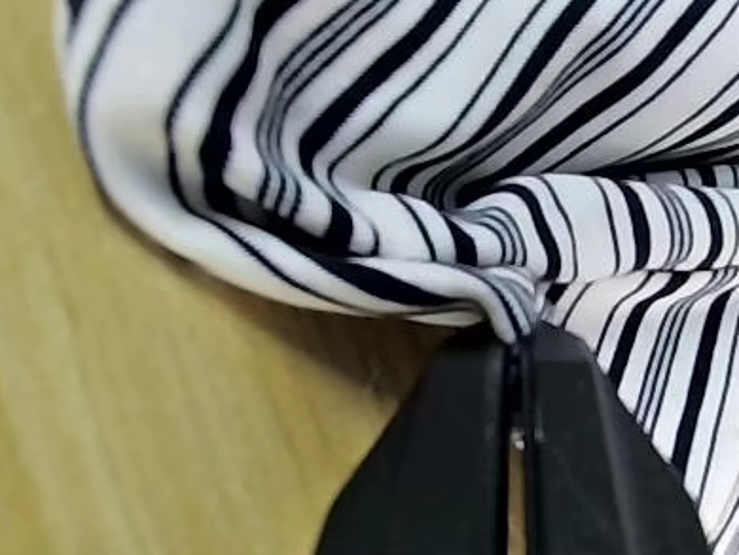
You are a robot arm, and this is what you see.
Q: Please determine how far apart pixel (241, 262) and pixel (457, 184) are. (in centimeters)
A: 4
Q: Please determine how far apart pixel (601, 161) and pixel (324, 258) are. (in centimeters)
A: 7
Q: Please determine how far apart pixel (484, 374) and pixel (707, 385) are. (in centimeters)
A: 9
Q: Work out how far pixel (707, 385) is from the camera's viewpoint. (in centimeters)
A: 13
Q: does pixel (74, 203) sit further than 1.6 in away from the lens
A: Yes.
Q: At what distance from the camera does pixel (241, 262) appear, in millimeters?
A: 86
